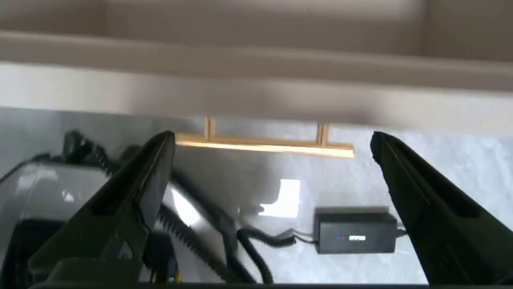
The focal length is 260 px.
physical length of the black power adapter:
22.6 cm
breadth of the black power adapter:
10.8 cm
the black power adapter depth:
70.5 cm
